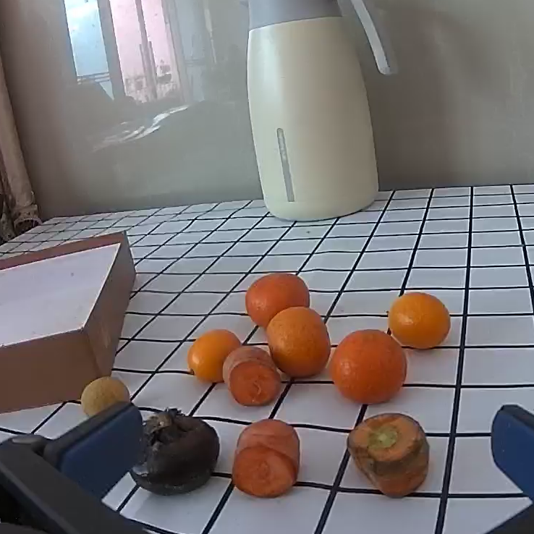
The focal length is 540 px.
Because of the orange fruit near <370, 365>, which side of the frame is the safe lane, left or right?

left

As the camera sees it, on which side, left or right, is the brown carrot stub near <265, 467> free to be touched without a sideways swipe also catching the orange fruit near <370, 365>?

left

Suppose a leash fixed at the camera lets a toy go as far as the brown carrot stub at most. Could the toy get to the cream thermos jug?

no

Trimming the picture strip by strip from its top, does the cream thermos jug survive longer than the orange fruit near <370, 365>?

no

